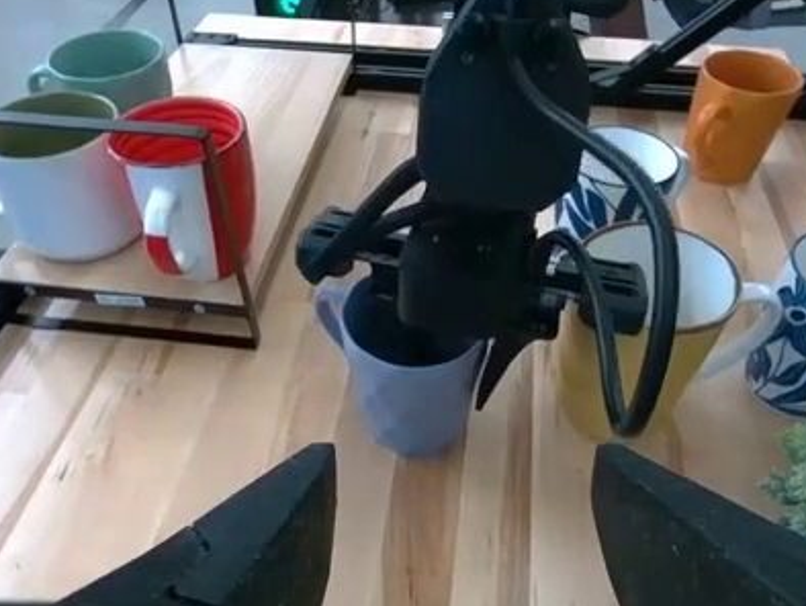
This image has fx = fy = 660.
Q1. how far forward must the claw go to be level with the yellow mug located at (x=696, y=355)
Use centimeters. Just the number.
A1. 25.4

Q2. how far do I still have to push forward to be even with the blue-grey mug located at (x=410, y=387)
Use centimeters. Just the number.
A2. 24.9

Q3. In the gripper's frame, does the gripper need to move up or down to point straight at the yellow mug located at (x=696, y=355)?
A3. down

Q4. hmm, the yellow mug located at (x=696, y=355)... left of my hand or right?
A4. right

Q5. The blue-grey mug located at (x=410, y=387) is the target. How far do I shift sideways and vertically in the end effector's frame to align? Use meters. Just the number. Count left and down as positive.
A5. [0.013, 0.087]

